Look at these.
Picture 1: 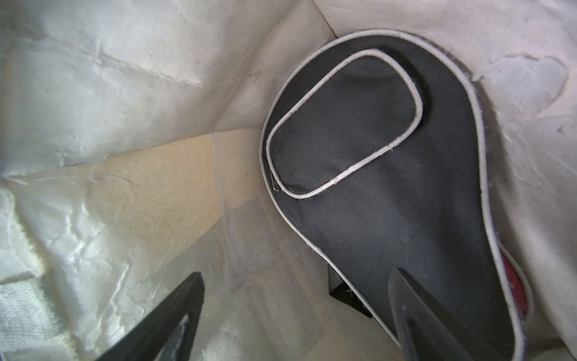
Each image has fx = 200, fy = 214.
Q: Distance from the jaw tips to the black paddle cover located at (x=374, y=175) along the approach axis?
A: 96mm.
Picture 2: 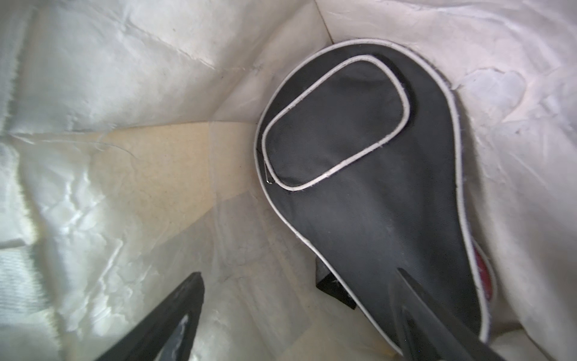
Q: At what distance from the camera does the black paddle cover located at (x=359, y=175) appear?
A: 192mm.
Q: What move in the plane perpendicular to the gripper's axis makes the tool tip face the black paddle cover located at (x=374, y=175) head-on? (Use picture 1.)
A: Right by 75mm; up by 7mm.
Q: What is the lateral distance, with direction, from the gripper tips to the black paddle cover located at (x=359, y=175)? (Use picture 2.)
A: Right by 67mm.
